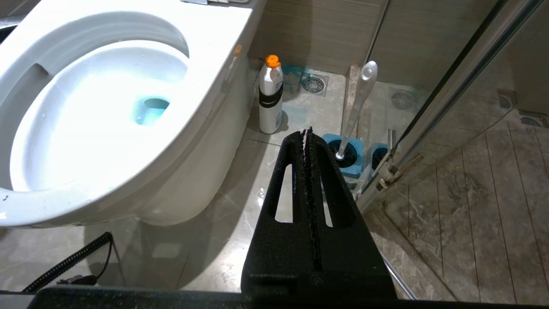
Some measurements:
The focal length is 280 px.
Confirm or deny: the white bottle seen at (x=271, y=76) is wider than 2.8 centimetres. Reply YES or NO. YES
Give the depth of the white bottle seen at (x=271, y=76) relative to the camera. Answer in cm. 68.4 centimetres, roughly.
